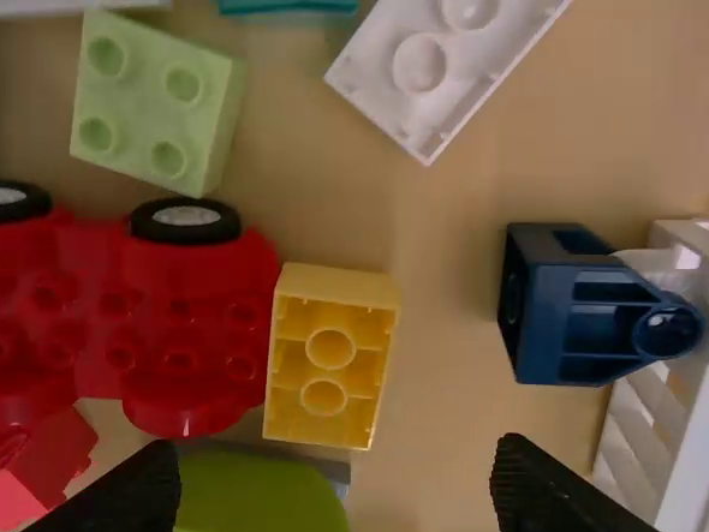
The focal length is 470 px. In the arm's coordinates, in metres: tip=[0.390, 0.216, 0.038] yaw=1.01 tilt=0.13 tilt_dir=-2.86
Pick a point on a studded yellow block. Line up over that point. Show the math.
Studded yellow block: pixel (333, 323)
Spot straight below the gripper: (348, 373)
Gap right in the image ≈ -0.004 m
Gap up in the image ≈ 0.015 m
Image right, in the arm's axes = (cos(yaw), sin(yaw)) = (cos(1.01), sin(1.01)) = (0.532, 0.847)
Image up, in the arm's axes = (-sin(yaw), cos(yaw)) = (-0.847, 0.532)
Move = gap right × image right + gap up × image up = -0.004 × (0.532, 0.847) + 0.015 × (-0.847, 0.532) = (-0.015, 0.005) m
New position = tip + move = (0.390, 0.216) + (-0.015, 0.005) = (0.375, 0.221) m
Distance to move = √((-0.015)² + 0.005²) = 0.016 m
Lined up to begin with (within 0.02 m)? 0.016 < 0.02, so yes
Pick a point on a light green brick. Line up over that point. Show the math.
Light green brick: pixel (158, 105)
Spot straight below the gripper: (348, 373)
Gap right in the image ≈ -0.041 m
Gap up in the image ≈ 0.067 m
Image right, in the arm's axes = (cos(yaw), sin(yaw)) = (cos(1.01), sin(1.01)) = (0.532, 0.847)
Image up, in the arm's axes = (-sin(yaw), cos(yaw)) = (-0.847, 0.532)
Move = gap right × image right + gap up × image up = -0.041 × (0.532, 0.847) + 0.067 × (-0.847, 0.532) = (-0.079, 0.001) m
New position = tip + move = (0.390, 0.216) + (-0.079, 0.001) = (0.311, 0.217) m
Distance to move = √((-0.079)² + 0.001²) = 0.079 m
Lined up to begin with (within 0.02 m)? 0.079 ≥ 0.02, so no
